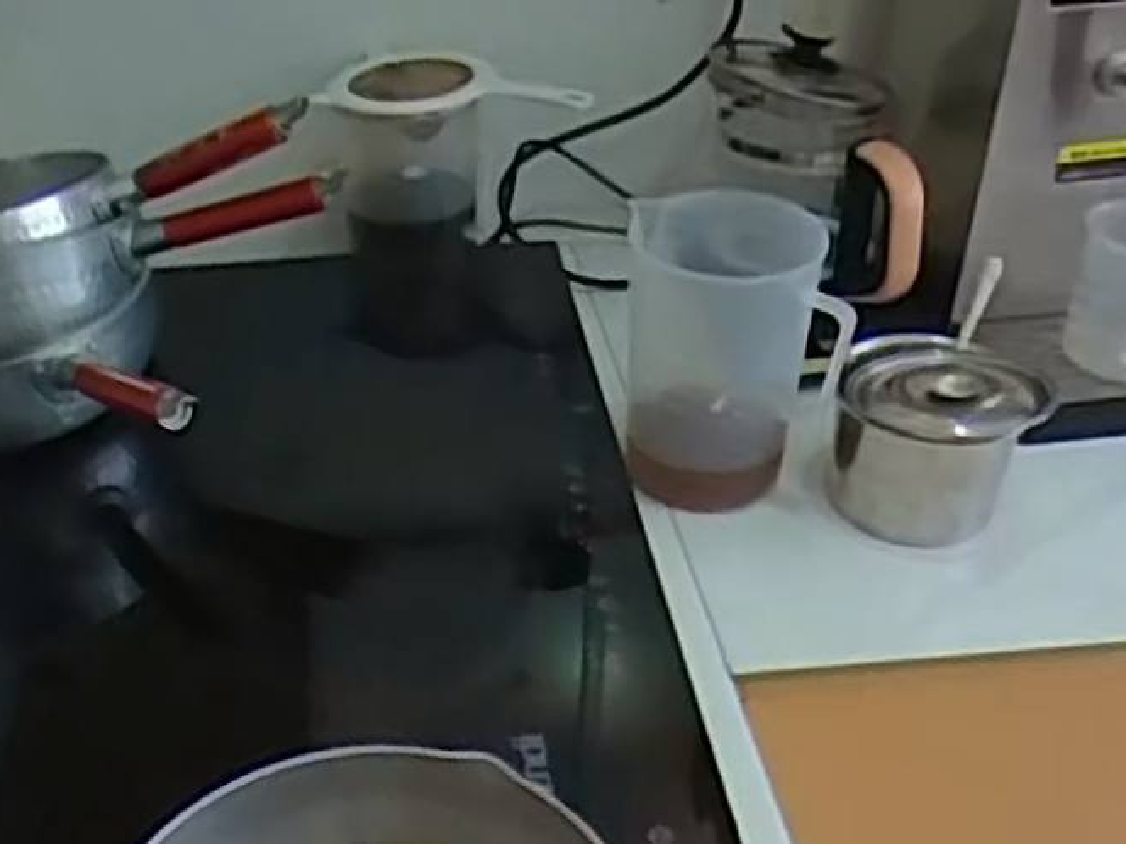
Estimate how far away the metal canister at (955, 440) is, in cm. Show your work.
Endpoints: (836, 404), (1057, 404)
Actual size: about 16.4 cm
Size in pixels = 1057 - 836 = 221 px
Focal length: about 1320 px
Depth = focal length * actual size / size in pixels = 1320 * 16.4 / 221 = 98.0 cm
